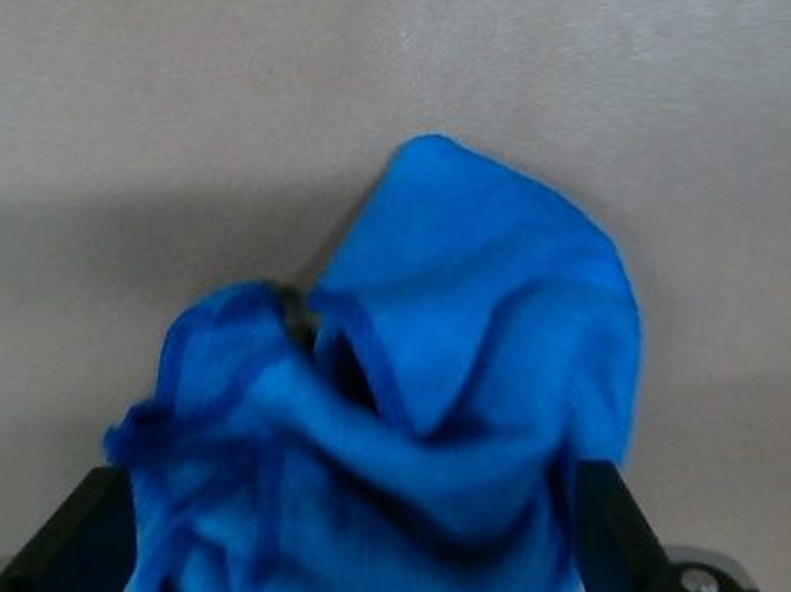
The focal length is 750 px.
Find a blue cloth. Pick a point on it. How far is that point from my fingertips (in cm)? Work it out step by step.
Where the fingertips would meet: at (354, 477), depth ≈ 16.4 cm
Blue cloth: at (354, 500), depth ≈ 15.1 cm
Forward = object depth - fingertip depth = 15.1 - 16.4 = -1.3 cm
Right of the fingertips ≈ 0.1 cm
Down from the fingertips ≈ 0.0 cm
Total distance = √(forward² + right² + down²) = √((-1.3)² + 0.1² + 0.0²) = 1.3 cm
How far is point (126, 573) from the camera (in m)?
0.145
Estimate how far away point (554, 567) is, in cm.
14.9
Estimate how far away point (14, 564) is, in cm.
11.5
